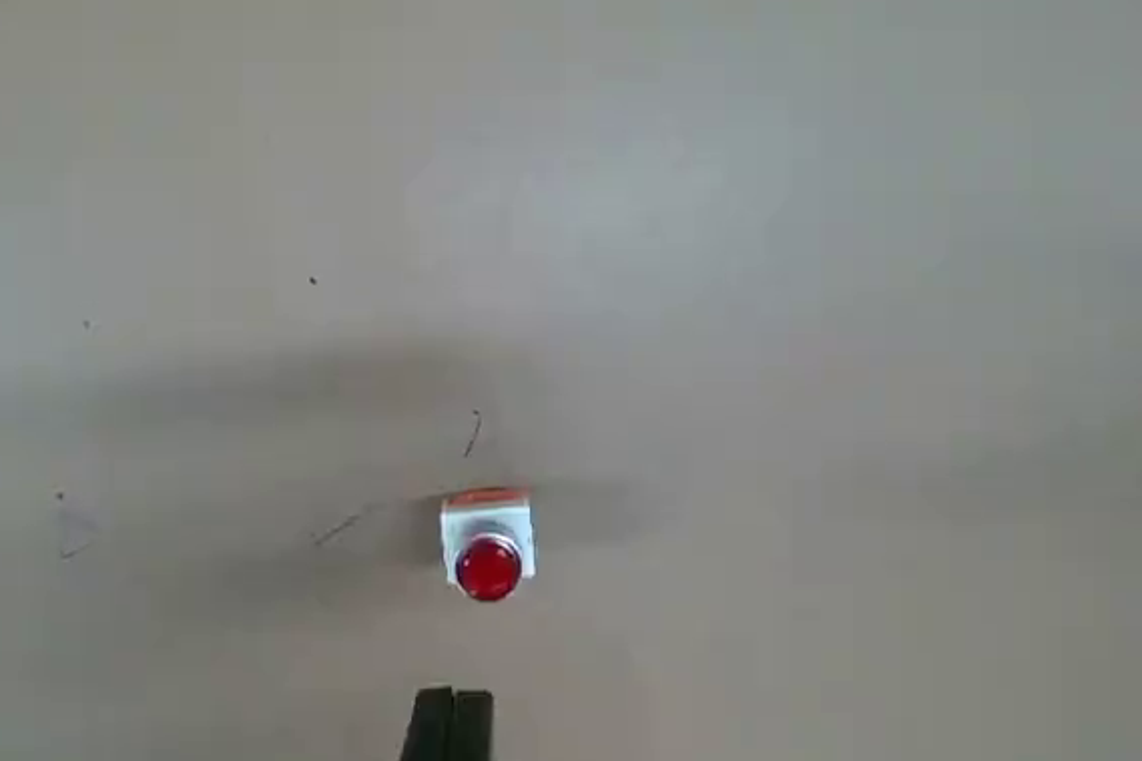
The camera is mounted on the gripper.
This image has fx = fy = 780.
* **the red button switch width, estimated:** 2.4 centimeters.
* **the red button switch z distance from camera:** 28.7 centimeters.
